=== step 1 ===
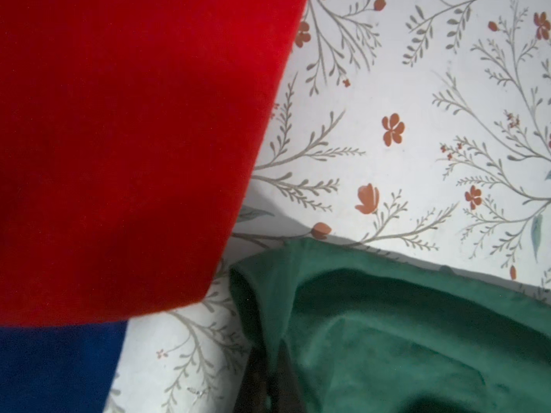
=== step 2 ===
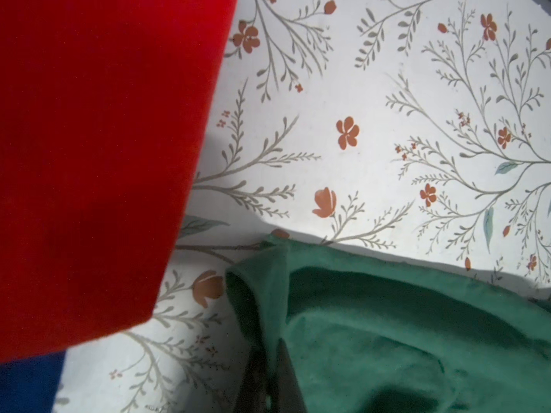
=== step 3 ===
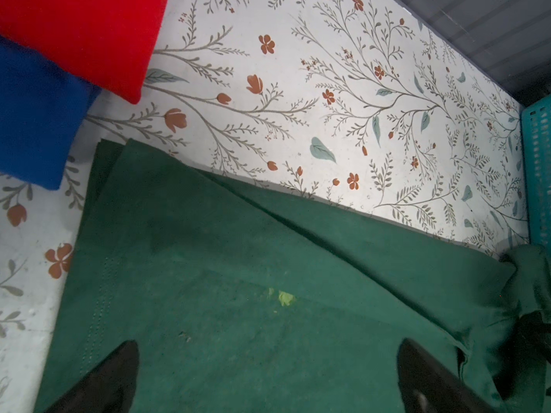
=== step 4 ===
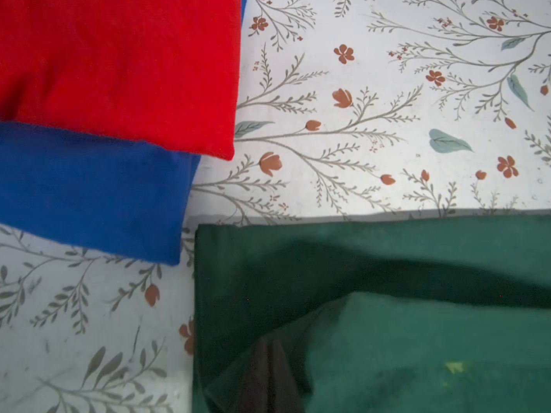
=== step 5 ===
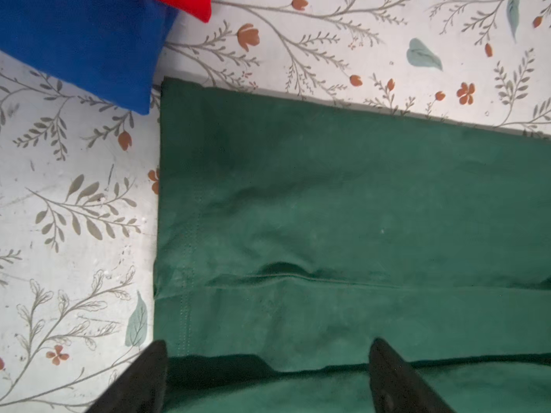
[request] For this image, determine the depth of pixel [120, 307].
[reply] Approx. 169 mm.
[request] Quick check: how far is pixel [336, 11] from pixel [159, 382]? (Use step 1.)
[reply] Approx. 186 mm.
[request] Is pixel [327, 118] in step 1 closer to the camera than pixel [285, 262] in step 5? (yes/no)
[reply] Yes.
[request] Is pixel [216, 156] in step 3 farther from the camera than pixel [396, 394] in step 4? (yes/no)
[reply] Yes.
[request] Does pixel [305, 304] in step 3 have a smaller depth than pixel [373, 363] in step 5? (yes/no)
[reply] No.
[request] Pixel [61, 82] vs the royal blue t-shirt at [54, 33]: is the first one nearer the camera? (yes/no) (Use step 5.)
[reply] No.
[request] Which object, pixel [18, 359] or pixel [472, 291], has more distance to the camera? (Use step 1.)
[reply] Pixel [472, 291].
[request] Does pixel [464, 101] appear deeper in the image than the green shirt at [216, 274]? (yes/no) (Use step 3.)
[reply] Yes.
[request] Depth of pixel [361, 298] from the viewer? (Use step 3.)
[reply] Approx. 241 mm.
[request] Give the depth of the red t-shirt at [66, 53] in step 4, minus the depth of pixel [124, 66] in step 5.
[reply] -26 mm.
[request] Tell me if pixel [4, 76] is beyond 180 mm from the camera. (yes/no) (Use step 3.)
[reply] No.
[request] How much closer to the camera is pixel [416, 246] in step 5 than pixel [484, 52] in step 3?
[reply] 251 mm.
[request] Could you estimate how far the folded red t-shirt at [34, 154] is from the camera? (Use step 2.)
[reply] Approx. 51 mm.
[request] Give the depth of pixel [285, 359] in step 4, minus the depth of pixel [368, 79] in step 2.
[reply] -72 mm.
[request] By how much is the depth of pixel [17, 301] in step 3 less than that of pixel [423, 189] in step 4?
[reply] 51 mm.
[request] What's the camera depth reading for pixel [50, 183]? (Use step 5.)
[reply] Approx. 156 mm.
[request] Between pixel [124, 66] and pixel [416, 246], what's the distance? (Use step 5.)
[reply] Approx. 217 mm.
